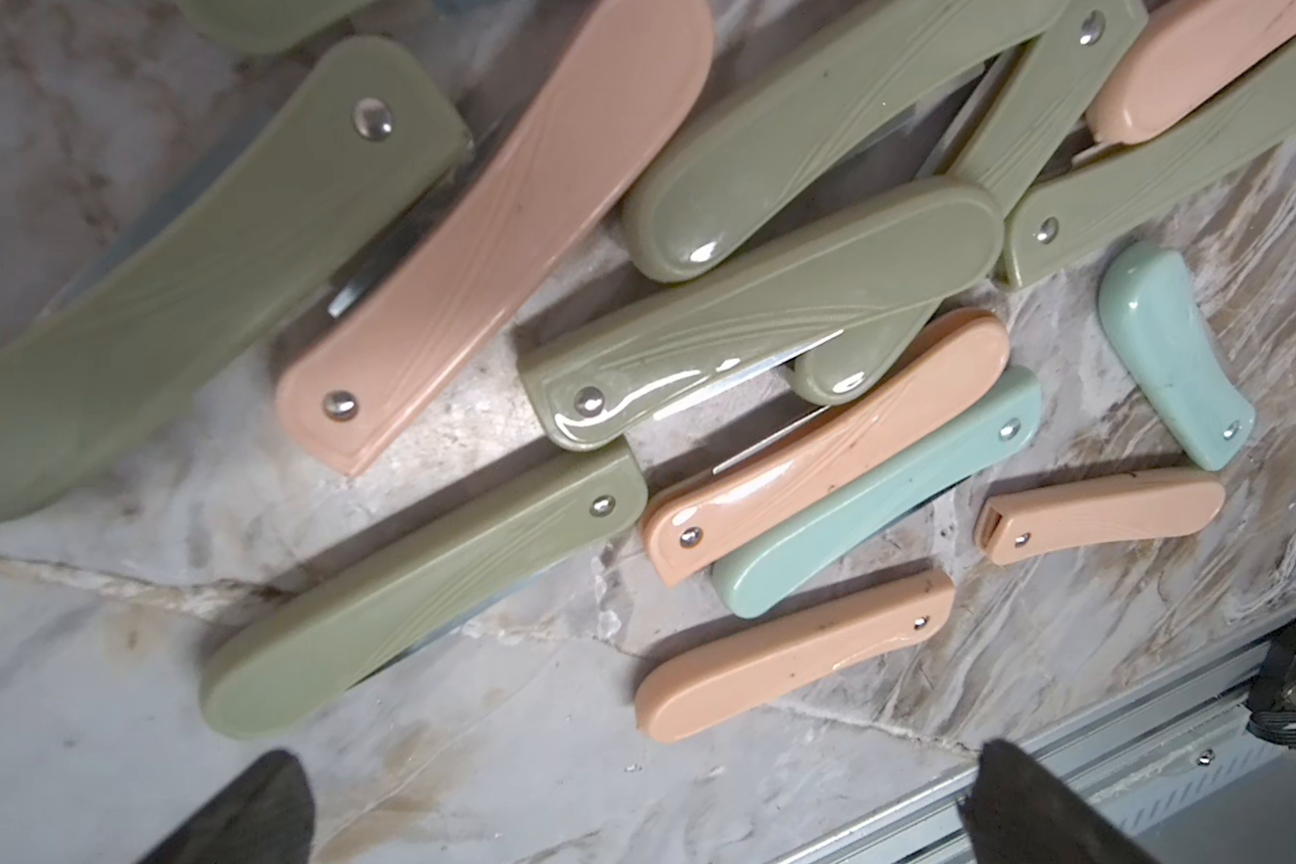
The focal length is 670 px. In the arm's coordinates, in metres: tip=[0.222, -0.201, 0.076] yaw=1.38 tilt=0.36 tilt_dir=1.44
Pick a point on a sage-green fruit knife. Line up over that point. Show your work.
Sage-green fruit knife: at (415, 589)
Going straight down, the gripper lands at: (548, 542)
Error right in the picture ≈ -0.027 m
Error up in the picture ≈ -0.003 m
Picture right, in the arm's axes = (cos(yaw), sin(yaw)) = (cos(1.38), sin(1.38)) = (0.190, 0.982)
Picture up, in the arm's axes = (-sin(yaw), cos(yaw)) = (-0.982, 0.190)
Move = error right × picture right + error up × picture up = -0.027 × (0.190, 0.982) + (-0.003) × (-0.982, 0.190) = (-0.002, -0.027) m
Goal = tip + move = (0.222, -0.201) + (-0.002, -0.027) = (0.220, -0.228) m
Distance to move = √((-0.002)² + (-0.027)²) = 0.027 m
Already lined up (within 0.02 m)? 0.027 ≥ 0.02, so no
